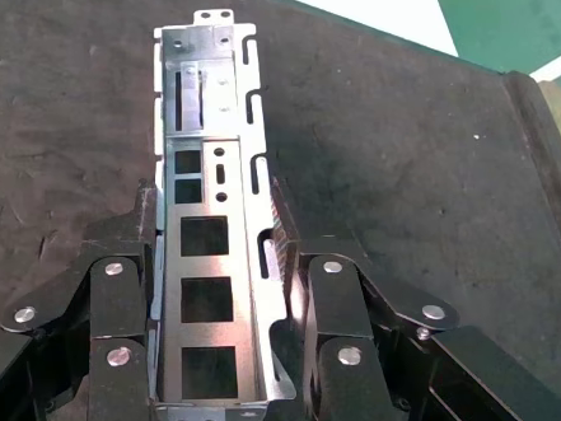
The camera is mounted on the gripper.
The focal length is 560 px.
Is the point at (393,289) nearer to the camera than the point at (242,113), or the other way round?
the point at (393,289)
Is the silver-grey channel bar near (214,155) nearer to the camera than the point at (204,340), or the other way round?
the point at (204,340)
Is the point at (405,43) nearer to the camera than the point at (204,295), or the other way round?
the point at (204,295)
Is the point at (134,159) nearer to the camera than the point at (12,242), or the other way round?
the point at (12,242)
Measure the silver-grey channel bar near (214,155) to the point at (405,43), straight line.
roughly 0.173m
